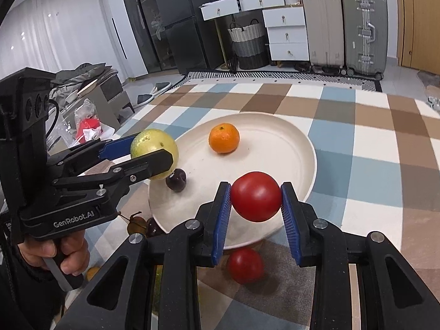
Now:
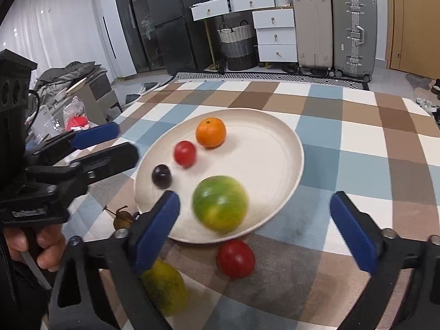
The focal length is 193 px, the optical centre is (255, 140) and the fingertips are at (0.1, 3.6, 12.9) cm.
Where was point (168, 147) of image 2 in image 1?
[181, 152]
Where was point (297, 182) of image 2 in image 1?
[310, 189]
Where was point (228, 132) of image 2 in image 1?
[241, 138]
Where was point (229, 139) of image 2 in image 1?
[242, 144]
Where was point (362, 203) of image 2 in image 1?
[374, 211]
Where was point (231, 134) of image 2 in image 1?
[244, 139]
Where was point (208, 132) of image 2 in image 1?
[221, 138]
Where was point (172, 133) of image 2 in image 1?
[185, 138]
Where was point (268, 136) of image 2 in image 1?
[281, 141]
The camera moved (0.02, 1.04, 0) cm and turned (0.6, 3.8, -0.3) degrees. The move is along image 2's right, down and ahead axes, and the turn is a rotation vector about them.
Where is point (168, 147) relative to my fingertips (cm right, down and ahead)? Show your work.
Same point in image 1: (181, 152)
Lens distortion: small
Without the rotation = (181, 152) rotated by (-0.6, -3.8, 0.3) degrees = (166, 154)
Disparity in y = 154 - 147 = 7 px, too small to triangulate
Depth by eye ≈ 26.2 cm
Right of the camera ≈ -12.8 cm
Down from the camera ≈ 1.0 cm
Offset = (right, down, depth) - fingertips = (-12.8, 1.0, 26.2) - (0.1, 3.6, 12.9) = (-12.9, -2.6, 13.3) cm
Between the fingers? no
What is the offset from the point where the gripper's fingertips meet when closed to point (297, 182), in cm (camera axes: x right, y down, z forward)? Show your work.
Same point in image 1: (310, 189)
Lens distortion: small
Without the rotation = (310, 189) rotated by (-0.6, -3.8, 0.3) degrees = (296, 191)
Disparity in y = 191 - 182 = 9 px, too small to triangulate
Depth by eye ≈ 17.7 cm
Right of the camera ≈ 4.0 cm
Down from the camera ≈ 4.0 cm
Offset = (right, down, depth) - fingertips = (4.0, 4.0, 17.7) - (0.1, 3.6, 12.9) = (3.9, 0.4, 4.8) cm
Between the fingers? no
